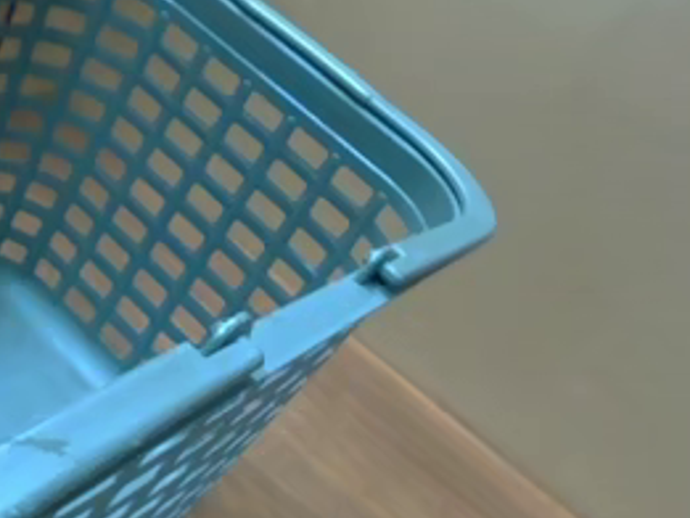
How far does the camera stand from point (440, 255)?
0.340m

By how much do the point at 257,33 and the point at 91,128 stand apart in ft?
0.412

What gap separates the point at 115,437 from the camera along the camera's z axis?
0.178m

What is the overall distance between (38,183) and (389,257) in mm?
316

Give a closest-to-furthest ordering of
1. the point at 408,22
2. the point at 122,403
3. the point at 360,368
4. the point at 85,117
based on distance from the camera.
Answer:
1. the point at 122,403
2. the point at 85,117
3. the point at 408,22
4. the point at 360,368

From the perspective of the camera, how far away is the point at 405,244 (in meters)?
0.328

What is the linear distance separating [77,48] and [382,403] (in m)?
0.408

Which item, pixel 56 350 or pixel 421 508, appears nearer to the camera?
pixel 56 350

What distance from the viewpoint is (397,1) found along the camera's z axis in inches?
28.54

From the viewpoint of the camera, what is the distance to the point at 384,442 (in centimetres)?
72.1

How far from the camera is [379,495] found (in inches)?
26.15

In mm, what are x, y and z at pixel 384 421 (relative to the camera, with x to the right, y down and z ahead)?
(34, 138, 745)

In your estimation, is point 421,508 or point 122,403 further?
point 421,508

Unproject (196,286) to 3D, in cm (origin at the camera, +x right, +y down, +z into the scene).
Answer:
(-9.1, 1.7, 53.3)

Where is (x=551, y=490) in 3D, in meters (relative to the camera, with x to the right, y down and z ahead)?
(0.189, 0.211, 0.796)

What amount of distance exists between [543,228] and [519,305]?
0.074m

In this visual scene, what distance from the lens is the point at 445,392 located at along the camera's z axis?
811 mm

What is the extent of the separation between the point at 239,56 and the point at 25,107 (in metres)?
0.136

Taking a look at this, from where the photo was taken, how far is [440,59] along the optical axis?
0.726 meters

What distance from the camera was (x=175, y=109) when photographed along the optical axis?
19.94 inches

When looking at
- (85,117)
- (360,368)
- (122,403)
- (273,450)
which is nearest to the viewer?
(122,403)

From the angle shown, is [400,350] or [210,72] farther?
[400,350]

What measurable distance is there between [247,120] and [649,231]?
37.2 cm
